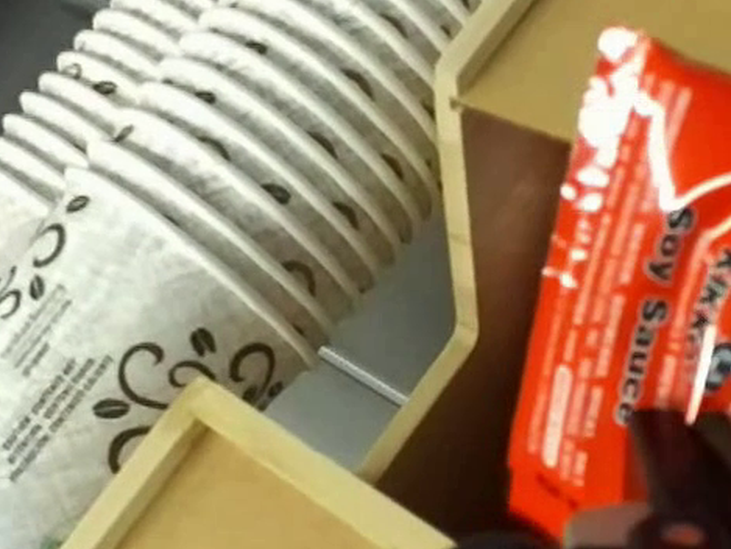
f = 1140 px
From where the picture was taken, the orange-red soy sauce sachet located at (647, 250) is about 16.0 cm away.
The estimated depth of point (349, 66) from the camera is 30.6 cm.
Judging by eye, point (510, 123) is 23.8 cm from the camera.
Measured from the camera, point (320, 189) is 30.3 cm away.
Measured from the camera, point (440, 496) is 28.2 cm away.
